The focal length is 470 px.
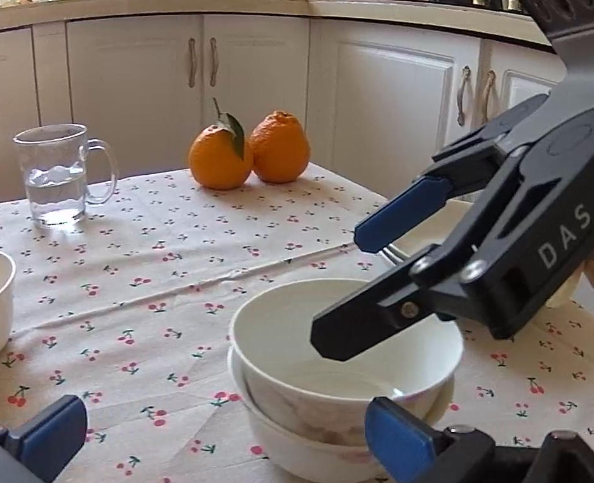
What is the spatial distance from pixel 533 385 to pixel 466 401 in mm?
61

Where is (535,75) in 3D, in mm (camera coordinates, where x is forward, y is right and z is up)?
(886, 521, 362)

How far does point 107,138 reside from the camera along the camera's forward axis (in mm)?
1179

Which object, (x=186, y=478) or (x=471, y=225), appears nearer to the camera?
(x=471, y=225)

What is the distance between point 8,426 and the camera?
0.218m

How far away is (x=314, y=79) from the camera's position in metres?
1.466

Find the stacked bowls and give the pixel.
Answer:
(343,371)

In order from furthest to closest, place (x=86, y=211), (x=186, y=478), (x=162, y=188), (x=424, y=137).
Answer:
(x=424, y=137), (x=162, y=188), (x=86, y=211), (x=186, y=478)

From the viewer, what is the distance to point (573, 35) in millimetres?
154

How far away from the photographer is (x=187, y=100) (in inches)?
50.36

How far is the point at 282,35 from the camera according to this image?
137.0cm

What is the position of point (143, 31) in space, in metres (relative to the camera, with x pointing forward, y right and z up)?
(1.121, -0.383, 0.566)

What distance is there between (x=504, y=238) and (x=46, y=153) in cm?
42.8

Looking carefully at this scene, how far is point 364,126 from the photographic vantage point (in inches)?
52.96

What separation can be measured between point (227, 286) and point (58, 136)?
0.902 feet

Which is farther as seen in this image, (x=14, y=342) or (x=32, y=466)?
(x=14, y=342)

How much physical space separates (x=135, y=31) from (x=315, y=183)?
802 mm

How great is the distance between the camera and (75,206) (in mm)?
463
